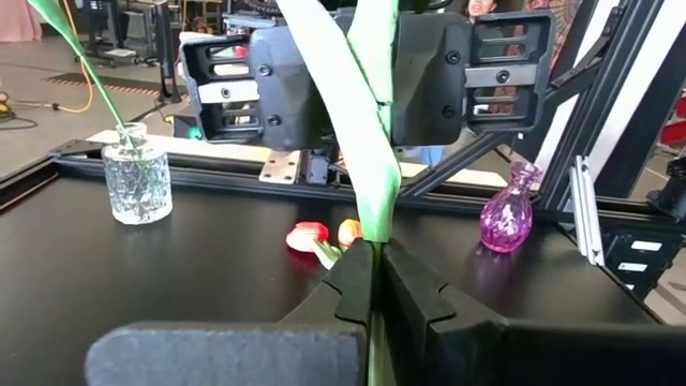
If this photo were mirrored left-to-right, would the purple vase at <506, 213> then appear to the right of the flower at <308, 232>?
No
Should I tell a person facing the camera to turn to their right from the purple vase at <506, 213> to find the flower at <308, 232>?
Yes
